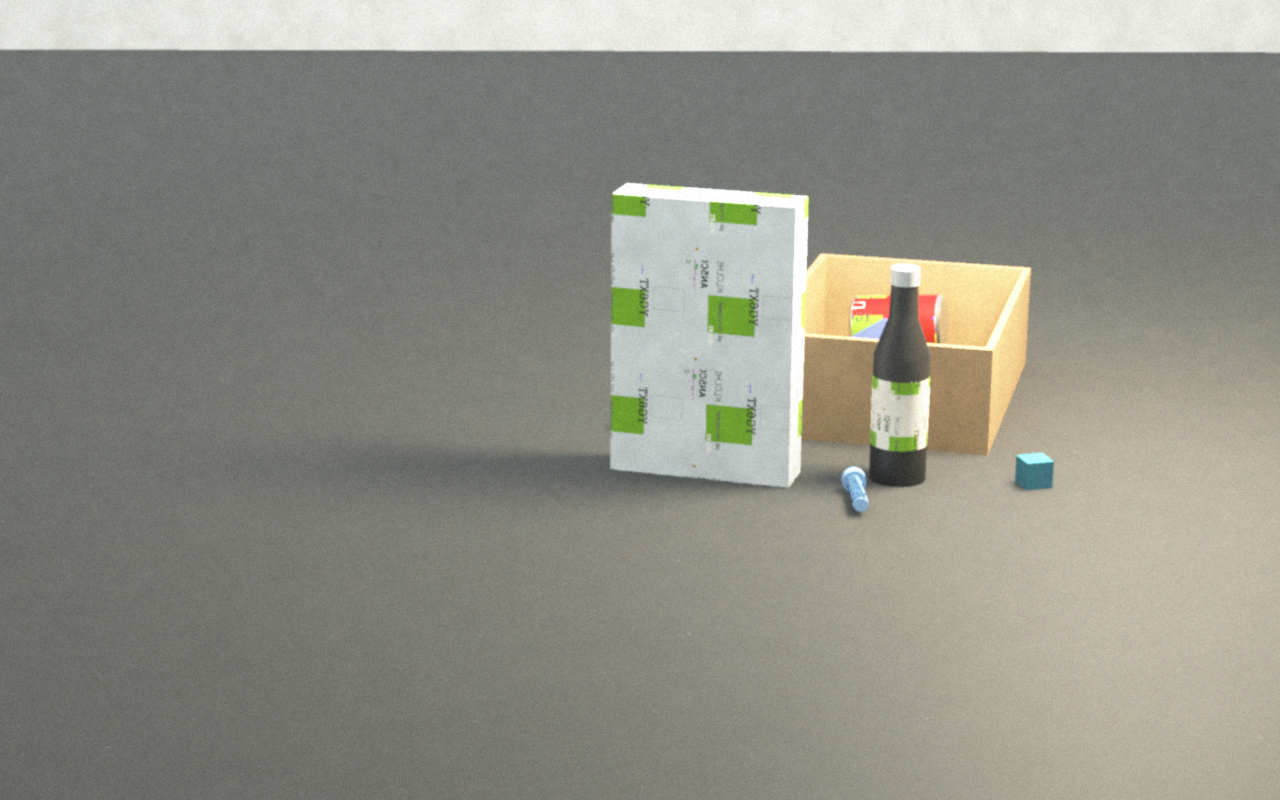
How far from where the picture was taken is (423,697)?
2.153 m

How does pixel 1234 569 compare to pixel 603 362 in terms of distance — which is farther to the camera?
pixel 603 362

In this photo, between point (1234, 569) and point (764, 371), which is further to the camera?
point (764, 371)

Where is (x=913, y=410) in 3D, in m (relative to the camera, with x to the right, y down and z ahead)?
(0.286, 0.011, 2.663)

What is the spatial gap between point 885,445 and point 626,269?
0.329 metres

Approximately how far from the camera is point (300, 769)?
6.617 ft

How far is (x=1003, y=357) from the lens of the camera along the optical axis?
2874 mm

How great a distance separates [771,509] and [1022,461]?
28.1 centimetres

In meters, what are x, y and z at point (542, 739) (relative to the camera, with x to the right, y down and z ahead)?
(-0.079, 0.277, 2.075)

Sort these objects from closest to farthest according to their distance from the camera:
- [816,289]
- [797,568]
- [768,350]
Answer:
[797,568], [768,350], [816,289]

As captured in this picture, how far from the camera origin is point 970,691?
217.5 cm

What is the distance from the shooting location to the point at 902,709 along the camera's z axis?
2138 millimetres

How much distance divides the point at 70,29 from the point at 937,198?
84.99 inches

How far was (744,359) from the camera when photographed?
265.4cm

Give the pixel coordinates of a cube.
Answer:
(1034, 471)

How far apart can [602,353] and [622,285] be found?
1.642 feet

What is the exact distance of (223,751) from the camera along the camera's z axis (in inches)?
80.61

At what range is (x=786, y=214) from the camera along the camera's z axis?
2597 mm

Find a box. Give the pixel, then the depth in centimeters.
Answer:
(707, 333), 265.8 centimeters
